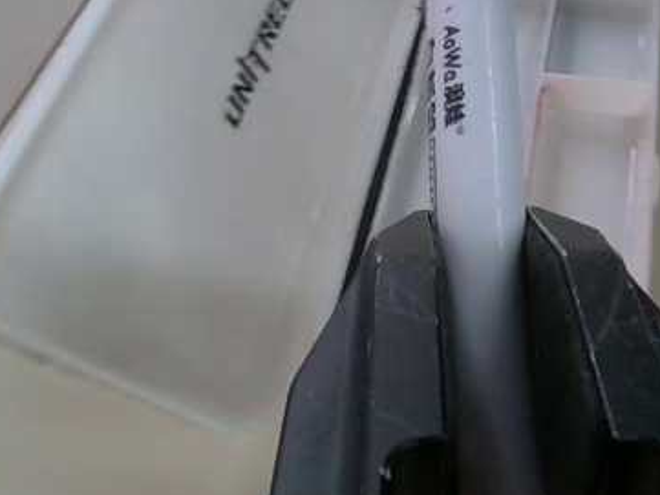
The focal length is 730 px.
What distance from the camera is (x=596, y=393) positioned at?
6.1 centimetres

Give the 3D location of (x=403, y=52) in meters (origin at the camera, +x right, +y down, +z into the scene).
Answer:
(0.025, -0.069, 0.250)

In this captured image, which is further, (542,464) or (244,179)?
(244,179)

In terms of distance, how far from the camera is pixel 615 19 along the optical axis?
0.815 feet

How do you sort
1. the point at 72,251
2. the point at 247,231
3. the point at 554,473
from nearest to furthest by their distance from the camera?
1. the point at 554,473
2. the point at 72,251
3. the point at 247,231

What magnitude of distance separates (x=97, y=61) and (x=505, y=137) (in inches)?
4.24

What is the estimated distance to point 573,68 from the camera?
9.43 inches

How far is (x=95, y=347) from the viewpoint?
0.522 ft

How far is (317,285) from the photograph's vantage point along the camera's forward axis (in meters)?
0.210

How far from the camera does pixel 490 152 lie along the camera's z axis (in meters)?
0.094

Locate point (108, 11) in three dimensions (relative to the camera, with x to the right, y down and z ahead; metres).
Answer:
(-0.051, -0.055, 0.170)

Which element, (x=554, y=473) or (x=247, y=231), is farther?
(x=247, y=231)

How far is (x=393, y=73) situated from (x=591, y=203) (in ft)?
0.264

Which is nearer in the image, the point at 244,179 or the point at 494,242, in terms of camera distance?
the point at 494,242

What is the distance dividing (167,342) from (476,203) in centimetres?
10.2

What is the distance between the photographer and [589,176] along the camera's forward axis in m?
0.222

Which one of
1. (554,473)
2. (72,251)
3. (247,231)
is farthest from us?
(247,231)

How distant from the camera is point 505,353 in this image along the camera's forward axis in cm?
8.3

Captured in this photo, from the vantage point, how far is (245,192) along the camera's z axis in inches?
7.69

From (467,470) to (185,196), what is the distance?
11.8cm

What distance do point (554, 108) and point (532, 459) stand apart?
0.179 meters

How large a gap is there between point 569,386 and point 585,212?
162 millimetres

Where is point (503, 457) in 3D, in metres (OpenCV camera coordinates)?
(0.019, 0.023, 0.079)
